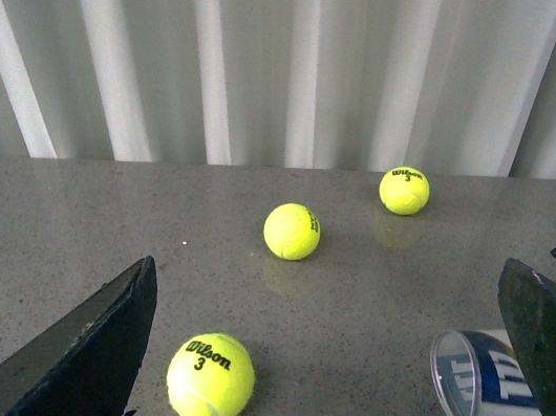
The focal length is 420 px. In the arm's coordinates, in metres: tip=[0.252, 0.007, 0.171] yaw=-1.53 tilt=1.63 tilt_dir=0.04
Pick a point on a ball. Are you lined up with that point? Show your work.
Ball: pixel (210, 372)
Going straight down, the gripper lands: below the picture
Gap right in the picture ≈ -0.059 m
Gap up in the picture ≈ 0.133 m
Picture right, in the arm's axes = (cos(yaw), sin(yaw)) = (cos(-1.53), sin(-1.53)) = (0.041, -0.999)
Picture up, in the arm's axes = (-sin(yaw), cos(yaw)) = (0.999, 0.041)
Move = gap right * picture right + gap up * picture up = -0.059 * (0.041, -0.999) + 0.133 * (0.999, 0.041) = (0.130, 0.064) m
Goal = tip + move = (0.252, 0.007) + (0.130, 0.064) = (0.382, 0.071) m
Length of the move = sqrt(0.130^2 + 0.064^2) = 0.145 m
Lined up (within 0.02 m)? 0.145 >= 0.02, so no
